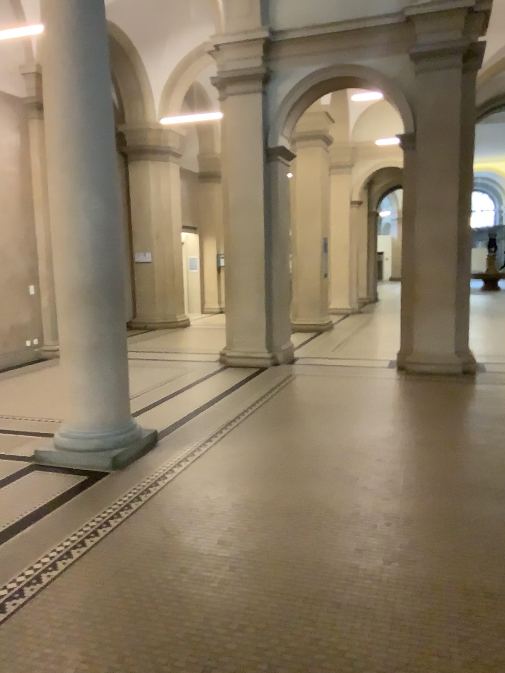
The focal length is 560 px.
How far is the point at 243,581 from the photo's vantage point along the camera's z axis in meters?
2.77

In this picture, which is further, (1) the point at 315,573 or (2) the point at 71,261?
(2) the point at 71,261

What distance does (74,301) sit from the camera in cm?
441

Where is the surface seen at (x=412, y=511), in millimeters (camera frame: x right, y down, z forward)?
(978, 1068, 3466)

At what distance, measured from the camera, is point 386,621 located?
2454 mm

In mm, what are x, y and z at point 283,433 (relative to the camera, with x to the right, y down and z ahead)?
(274, 854, 4989)

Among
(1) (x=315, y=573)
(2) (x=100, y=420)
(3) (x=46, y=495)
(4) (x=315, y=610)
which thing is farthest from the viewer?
(2) (x=100, y=420)

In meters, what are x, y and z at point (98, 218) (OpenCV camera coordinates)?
(-1.18, -0.90, 4.30)

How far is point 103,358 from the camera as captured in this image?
4443 mm

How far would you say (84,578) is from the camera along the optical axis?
9.21 feet

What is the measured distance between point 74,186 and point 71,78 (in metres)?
0.79

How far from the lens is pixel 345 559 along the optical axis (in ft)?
9.63

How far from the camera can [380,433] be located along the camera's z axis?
16.1 feet

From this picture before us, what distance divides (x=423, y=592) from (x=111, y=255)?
3136 millimetres

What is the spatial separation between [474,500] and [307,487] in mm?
1063

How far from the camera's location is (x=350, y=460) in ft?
14.2

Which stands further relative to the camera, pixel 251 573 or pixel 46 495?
pixel 46 495

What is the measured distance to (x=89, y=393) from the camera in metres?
4.49

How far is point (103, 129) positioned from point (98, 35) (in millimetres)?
669

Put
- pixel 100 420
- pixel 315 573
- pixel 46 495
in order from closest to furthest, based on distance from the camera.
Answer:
pixel 315 573, pixel 46 495, pixel 100 420

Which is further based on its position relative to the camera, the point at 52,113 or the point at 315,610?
the point at 52,113

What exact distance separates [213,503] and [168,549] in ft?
1.97

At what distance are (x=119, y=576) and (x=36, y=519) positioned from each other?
91 centimetres
